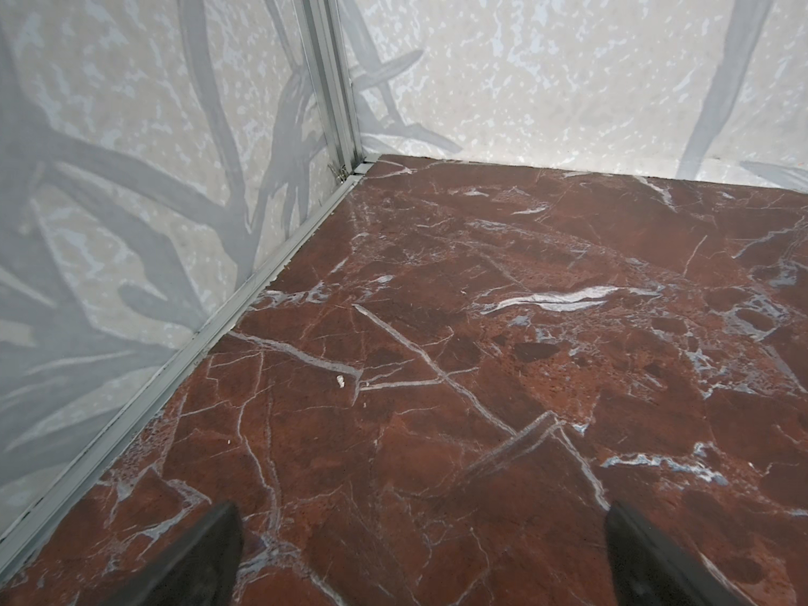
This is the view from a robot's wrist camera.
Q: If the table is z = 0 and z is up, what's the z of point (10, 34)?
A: ~15.5 centimeters
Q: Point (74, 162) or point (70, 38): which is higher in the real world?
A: point (70, 38)
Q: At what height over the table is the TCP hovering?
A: ~7.7 centimeters
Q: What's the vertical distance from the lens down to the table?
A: ~18.0 centimeters
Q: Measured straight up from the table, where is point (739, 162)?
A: ~0.0 centimeters
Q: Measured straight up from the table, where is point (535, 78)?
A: ~6.8 centimeters
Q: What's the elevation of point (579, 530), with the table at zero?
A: ~0.0 centimeters
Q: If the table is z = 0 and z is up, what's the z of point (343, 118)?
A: ~3.2 centimeters
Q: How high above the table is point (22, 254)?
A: ~6.9 centimeters
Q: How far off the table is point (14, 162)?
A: ~10.8 centimeters
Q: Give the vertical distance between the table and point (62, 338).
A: ~1.9 centimeters
